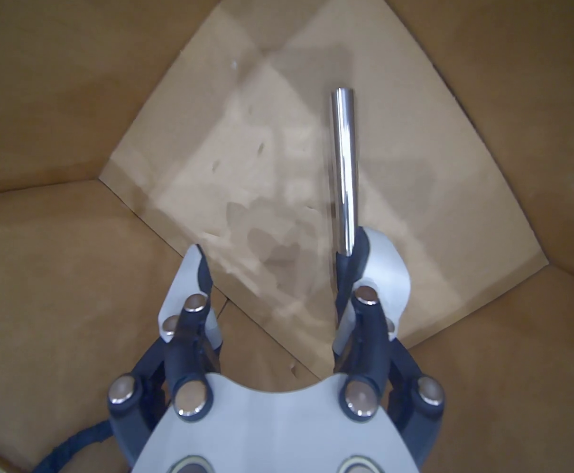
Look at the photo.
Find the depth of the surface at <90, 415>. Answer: ~10.1 centimetres
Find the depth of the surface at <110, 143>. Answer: ~15.2 centimetres
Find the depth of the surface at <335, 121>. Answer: ~13.7 centimetres
